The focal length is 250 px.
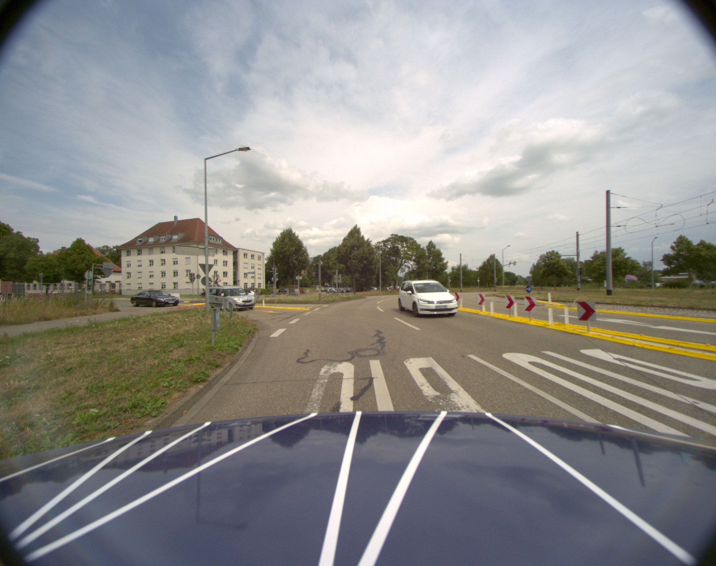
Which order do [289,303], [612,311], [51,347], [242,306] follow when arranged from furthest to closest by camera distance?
1. [289,303]
2. [242,306]
3. [612,311]
4. [51,347]

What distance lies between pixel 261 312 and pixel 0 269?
8009 centimetres

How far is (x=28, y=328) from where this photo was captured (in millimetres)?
11293

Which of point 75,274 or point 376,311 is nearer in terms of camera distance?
point 376,311

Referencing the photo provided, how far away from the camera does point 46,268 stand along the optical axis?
1882 inches

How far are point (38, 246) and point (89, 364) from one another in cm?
8058

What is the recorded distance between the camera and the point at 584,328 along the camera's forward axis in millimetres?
6974

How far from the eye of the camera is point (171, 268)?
5683 centimetres

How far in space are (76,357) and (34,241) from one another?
79.1 m

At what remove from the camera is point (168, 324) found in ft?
36.4

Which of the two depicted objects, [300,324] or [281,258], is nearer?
[300,324]

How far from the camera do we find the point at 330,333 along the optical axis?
8.61 meters

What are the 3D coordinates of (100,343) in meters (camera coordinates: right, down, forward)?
(-7.74, 1.73, 7.53)

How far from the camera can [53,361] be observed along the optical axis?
5.80 meters

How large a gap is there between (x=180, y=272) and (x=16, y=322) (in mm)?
50569

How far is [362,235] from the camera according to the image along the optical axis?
42632 millimetres

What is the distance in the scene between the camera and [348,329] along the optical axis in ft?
30.4

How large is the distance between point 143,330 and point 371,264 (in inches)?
1367

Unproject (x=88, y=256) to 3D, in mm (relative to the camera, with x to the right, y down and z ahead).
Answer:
(-49742, -5457, 46140)

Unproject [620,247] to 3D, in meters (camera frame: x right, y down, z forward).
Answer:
(54.76, -8.09, 52.73)

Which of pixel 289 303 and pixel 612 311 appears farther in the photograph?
pixel 289 303

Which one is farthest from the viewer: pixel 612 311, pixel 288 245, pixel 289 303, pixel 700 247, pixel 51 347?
pixel 700 247

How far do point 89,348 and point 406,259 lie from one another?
190 feet
